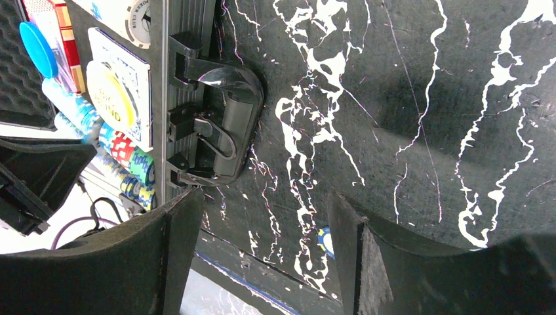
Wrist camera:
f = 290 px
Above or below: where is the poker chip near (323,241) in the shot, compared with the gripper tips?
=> Below
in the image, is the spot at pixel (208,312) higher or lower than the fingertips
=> Lower
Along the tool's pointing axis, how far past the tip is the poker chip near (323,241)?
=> 30 mm
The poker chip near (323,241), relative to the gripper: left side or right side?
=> Right
